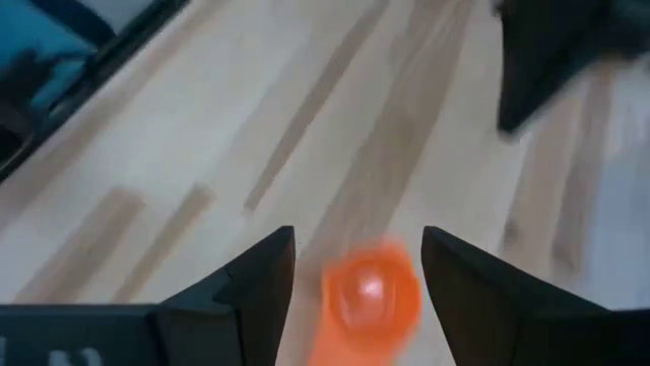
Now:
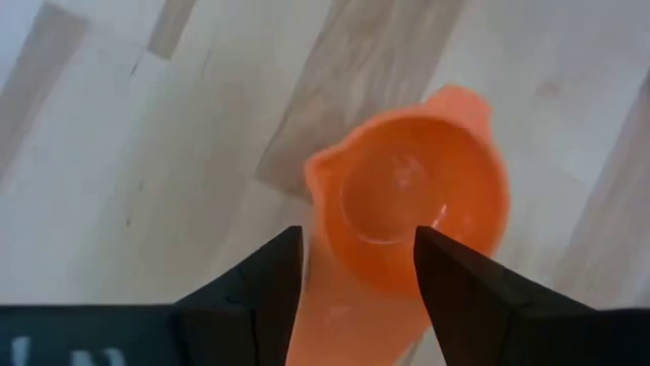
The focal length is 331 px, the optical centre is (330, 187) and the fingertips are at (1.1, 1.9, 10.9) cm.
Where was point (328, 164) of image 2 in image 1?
[333, 278]
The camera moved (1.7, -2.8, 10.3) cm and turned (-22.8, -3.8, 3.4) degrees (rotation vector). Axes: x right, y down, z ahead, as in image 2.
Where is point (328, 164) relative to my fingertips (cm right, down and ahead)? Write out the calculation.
Same point in image 1: (333, 278)
Lens distortion: small, but the parallax is too slight for a reliable depth
Estimated depth ≈ 11.5 cm
Right of the camera = (x - centre x) * depth / focal length = (328 - 330) * 11.5 / 331 = -0.1 cm
Down from the camera = (y - centre y) * depth / focal length = (164 - 187) * 11.5 / 331 = -0.8 cm
From the fingertips = (right, down, depth) - fingertips = (-0.1, -0.8, 11.5) - (1.1, 1.9, 10.9) = (-1.2, -2.7, 0.6) cm
Would the fingertips close on that exact spot? no
